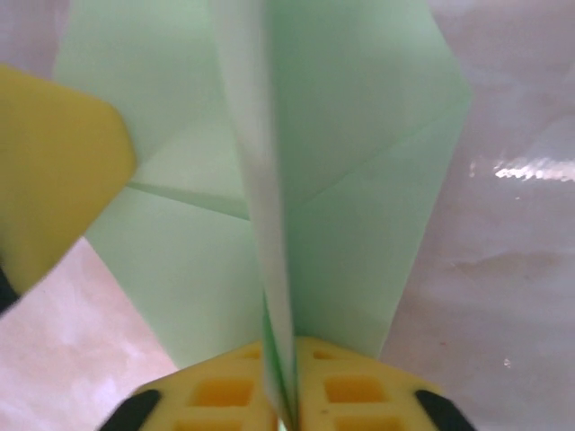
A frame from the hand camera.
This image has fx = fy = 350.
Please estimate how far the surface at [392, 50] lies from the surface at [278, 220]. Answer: around 5 centimeters
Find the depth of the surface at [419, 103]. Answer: around 8 centimeters
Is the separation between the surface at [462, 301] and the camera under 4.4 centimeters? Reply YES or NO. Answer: NO
